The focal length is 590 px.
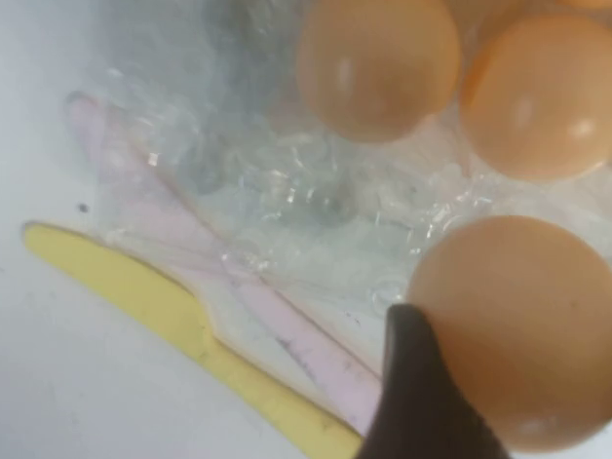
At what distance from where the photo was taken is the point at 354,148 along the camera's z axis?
0.20 m

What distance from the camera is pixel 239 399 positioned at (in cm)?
23.7

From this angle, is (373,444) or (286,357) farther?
(286,357)

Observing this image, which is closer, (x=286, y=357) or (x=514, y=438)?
(x=514, y=438)

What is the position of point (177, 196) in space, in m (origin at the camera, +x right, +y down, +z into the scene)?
(-0.047, -0.012, 0.214)

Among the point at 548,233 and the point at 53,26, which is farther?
the point at 53,26

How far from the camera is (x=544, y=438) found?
10.9cm

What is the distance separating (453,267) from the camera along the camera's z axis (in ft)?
0.40

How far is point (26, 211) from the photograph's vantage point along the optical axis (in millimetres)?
227

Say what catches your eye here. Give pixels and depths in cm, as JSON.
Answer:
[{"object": "egg", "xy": [516, 324], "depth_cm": 11.0}]

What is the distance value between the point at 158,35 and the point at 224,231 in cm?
7.0

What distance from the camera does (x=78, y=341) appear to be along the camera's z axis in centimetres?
24.1

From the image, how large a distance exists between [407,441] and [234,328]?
0.543ft

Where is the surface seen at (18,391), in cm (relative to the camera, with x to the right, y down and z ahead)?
(-12.4, 7.0, 25.4)

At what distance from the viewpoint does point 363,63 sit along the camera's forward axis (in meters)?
0.14

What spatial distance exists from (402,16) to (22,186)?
15.7cm

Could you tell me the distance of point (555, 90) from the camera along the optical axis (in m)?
0.14

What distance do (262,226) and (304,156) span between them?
0.03 meters
